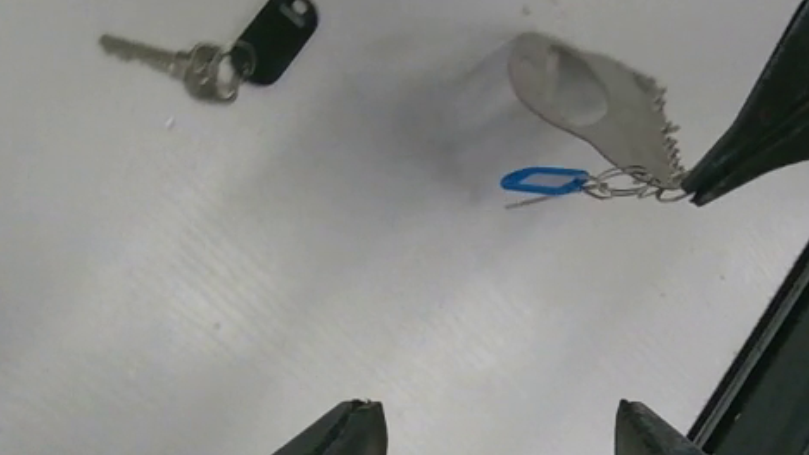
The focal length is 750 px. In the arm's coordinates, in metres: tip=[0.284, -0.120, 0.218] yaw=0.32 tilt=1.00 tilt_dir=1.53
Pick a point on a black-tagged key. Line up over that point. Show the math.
Black-tagged key: pixel (216, 56)
Where the gripper would land: (279, 381)
Gap right in the image ≈ -0.030 m
Gap up in the image ≈ 0.136 m
Image right, in the arm's axes = (cos(yaw), sin(yaw)) = (cos(0.32), sin(0.32)) = (0.949, 0.315)
Image up, in the arm's axes = (-sin(yaw), cos(yaw)) = (-0.315, 0.949)
Move = gap right × image right + gap up × image up = -0.030 × (0.949, 0.315) + 0.136 × (-0.315, 0.949) = (-0.071, 0.120) m
Target = tip + move = (0.284, -0.120) + (-0.071, 0.120) = (0.213, 0.000) m
Length of the move = √((-0.071)² + 0.120²) = 0.139 m
Already lined up (within 0.02 m)? 0.139 ≥ 0.02, so no
